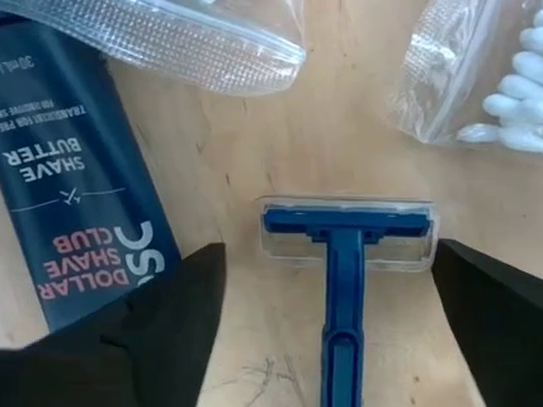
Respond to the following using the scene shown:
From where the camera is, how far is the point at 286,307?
11.4 centimetres

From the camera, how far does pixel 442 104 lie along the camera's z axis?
9.9 centimetres

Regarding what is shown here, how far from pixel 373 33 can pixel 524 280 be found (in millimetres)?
67

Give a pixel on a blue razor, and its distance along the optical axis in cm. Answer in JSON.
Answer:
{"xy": [340, 284], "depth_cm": 9.6}

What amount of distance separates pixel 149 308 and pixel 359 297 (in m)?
0.047

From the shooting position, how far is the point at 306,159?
108 millimetres

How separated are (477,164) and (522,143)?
0.039ft

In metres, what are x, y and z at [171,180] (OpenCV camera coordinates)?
(-0.027, -0.006, 0.114)

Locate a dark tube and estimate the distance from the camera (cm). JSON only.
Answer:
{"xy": [75, 209], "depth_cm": 10.4}

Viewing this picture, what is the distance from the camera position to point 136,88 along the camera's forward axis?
112 millimetres

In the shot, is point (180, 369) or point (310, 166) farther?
point (310, 166)

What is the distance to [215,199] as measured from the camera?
0.372 ft

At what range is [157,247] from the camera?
0.107 m

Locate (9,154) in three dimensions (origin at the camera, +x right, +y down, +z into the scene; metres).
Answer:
(-0.060, -0.011, 0.098)

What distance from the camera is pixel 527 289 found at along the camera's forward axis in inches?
3.00

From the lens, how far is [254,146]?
110 mm

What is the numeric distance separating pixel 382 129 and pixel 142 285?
68 mm
